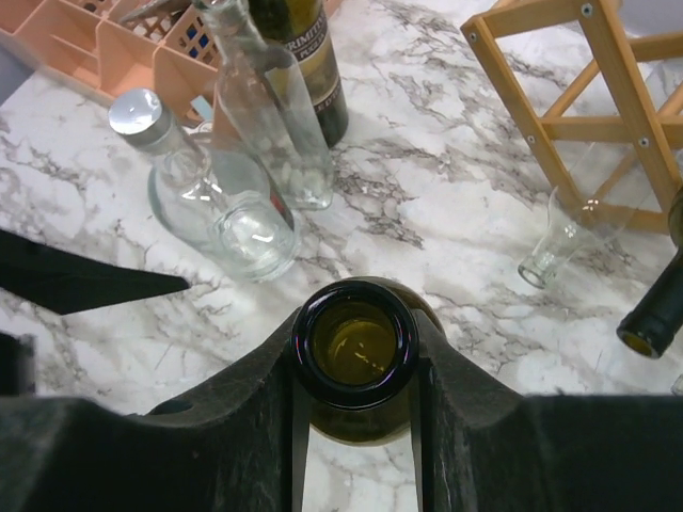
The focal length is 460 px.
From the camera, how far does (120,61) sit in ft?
1.801

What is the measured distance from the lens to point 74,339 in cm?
50.1

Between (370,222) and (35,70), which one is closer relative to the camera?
(370,222)

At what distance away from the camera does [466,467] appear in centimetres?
5.5

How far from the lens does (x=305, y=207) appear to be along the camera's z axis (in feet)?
1.640

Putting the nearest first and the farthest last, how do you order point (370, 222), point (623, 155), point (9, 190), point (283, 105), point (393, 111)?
point (283, 105)
point (623, 155)
point (370, 222)
point (393, 111)
point (9, 190)

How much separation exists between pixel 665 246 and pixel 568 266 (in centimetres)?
9.9

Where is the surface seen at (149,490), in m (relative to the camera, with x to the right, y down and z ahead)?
(-0.021, 0.026, 0.052)

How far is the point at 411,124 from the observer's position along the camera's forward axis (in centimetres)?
51.8

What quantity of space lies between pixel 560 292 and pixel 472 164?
0.534 ft

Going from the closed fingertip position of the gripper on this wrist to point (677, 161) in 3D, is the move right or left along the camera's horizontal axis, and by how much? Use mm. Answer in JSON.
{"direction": "right", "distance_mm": 235}

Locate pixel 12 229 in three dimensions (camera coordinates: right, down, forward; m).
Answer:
(-0.374, -0.030, 0.556)

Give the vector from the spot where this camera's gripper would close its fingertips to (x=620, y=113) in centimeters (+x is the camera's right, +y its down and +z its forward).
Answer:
(18.6, -11.9, 15.6)

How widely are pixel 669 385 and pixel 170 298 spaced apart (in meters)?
0.493

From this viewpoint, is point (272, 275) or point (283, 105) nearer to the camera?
point (283, 105)

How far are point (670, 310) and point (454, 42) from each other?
16.05 inches

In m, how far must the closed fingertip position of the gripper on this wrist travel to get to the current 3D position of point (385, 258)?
0.328

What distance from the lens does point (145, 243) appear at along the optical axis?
523 mm

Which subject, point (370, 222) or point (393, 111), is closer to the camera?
point (370, 222)

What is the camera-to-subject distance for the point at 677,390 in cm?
38.7

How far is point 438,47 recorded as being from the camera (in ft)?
1.788

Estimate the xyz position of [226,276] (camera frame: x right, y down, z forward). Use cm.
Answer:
(-11.8, 2.2, 49.5)

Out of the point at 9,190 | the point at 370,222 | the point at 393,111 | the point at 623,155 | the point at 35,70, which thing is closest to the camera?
the point at 623,155

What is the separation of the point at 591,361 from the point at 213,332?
36.8cm

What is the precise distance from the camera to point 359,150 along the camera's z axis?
51.7cm

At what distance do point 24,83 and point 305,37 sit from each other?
0.490 m

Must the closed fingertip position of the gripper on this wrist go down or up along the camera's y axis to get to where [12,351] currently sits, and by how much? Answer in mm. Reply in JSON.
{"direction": "down", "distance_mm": 30}
